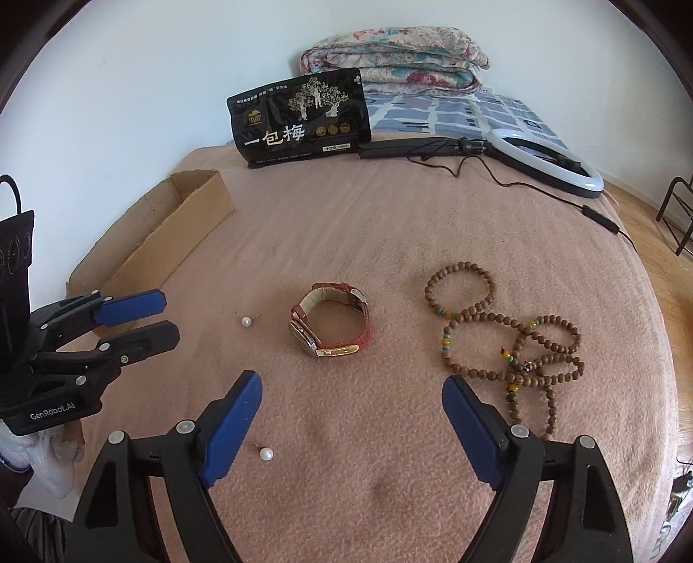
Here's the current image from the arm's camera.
How far apart, point to point, are the surface at (441,139) and the watch at (331,325)? Answer in inches. 14.1
What's the range from the camera to the watch at (331,325)? Answer in inches. 8.1
distance the surface at (475,277) and the surface at (195,172)
Answer in inches. 15.8
Depth comparison between the surface at (475,277) and the surface at (358,205): which is farther? surface at (358,205)
How far do you reckon the surface at (328,476) is from the surface at (572,367)? Answer in inches. 7.7
Quick check: how far is the surface at (358,205) from the surface at (272,210)? Answer in inches. 4.4
I'd like the distance from the camera to the surface at (328,476). Answer in inches. 5.5
